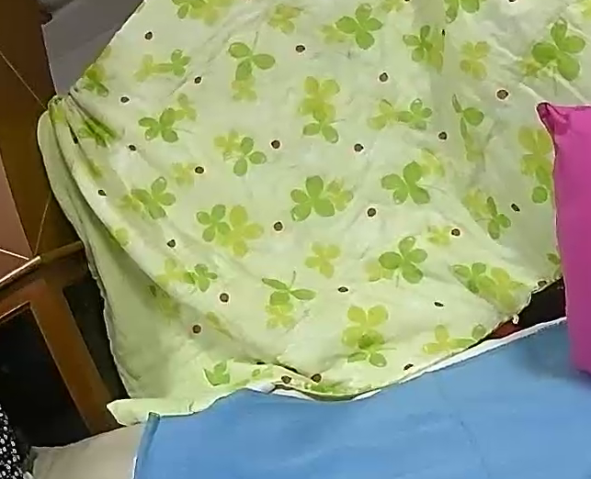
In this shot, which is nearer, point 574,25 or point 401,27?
point 574,25

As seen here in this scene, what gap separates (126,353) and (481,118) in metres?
0.906

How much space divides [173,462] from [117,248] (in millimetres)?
559

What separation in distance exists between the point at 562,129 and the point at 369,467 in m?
0.506

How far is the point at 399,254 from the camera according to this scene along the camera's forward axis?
1.132 metres

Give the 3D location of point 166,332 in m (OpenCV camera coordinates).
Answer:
(-0.295, 0.194, 1.245)

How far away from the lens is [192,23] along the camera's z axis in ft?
4.066

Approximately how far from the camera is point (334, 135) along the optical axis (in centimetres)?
120.1

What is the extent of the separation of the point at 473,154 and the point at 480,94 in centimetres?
13.1

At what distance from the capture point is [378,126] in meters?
1.187

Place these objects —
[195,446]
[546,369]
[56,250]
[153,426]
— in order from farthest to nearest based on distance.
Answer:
[56,250] → [153,426] → [195,446] → [546,369]

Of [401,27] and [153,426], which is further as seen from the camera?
[401,27]

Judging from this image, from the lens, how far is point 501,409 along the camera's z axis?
68.7 centimetres

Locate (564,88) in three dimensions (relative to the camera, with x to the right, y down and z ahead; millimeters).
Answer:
(406, -261, 813)

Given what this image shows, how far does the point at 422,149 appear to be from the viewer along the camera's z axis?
1170mm

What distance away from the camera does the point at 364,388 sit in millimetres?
966

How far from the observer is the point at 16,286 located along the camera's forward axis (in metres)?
1.092

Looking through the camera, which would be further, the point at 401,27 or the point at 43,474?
the point at 401,27

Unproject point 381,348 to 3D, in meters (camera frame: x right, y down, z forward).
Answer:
(0.162, 0.205, 1.044)

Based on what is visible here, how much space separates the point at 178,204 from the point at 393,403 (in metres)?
0.655

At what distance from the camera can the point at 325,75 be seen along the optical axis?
119.9 centimetres

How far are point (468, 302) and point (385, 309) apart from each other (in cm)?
16.2

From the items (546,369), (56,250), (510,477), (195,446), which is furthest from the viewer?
(56,250)
